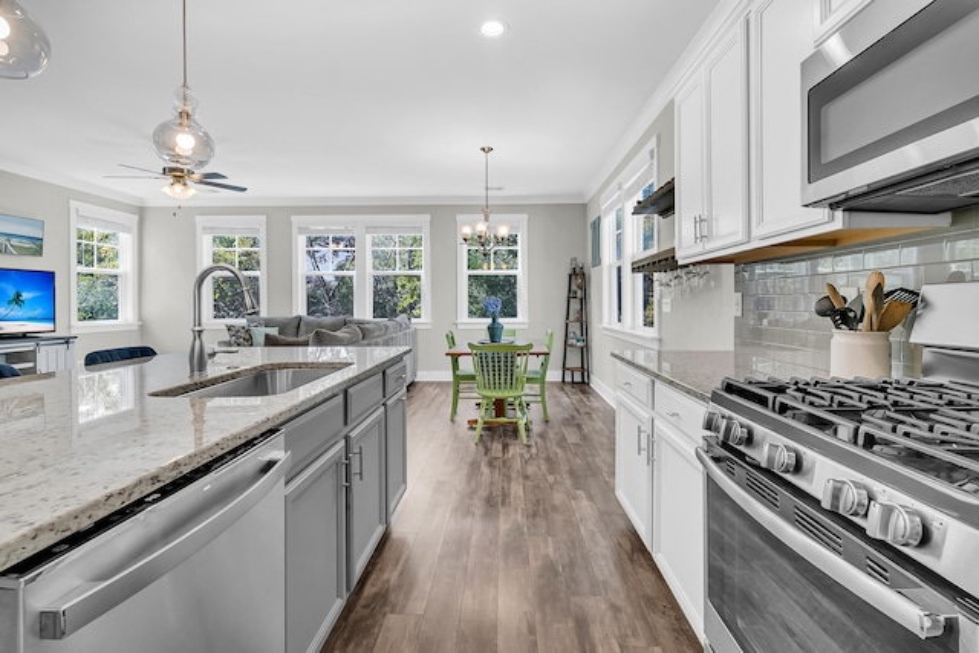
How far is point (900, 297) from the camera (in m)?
1.519
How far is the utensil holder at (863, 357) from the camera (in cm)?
151.5
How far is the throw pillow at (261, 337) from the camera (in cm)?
648.8
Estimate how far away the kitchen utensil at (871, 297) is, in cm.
150.0
